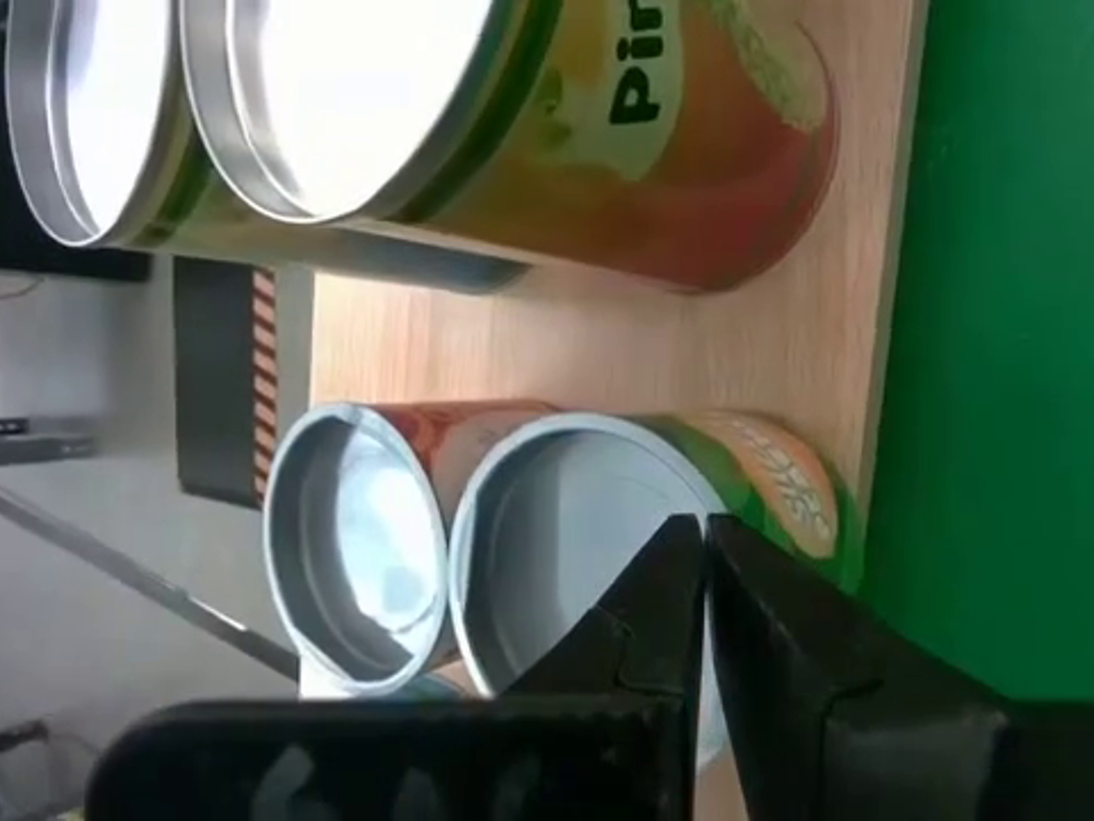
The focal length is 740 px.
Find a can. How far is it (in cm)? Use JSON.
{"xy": [593, 133], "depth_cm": 9.6}
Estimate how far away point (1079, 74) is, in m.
0.160
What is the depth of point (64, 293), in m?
2.161
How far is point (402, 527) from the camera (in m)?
0.165
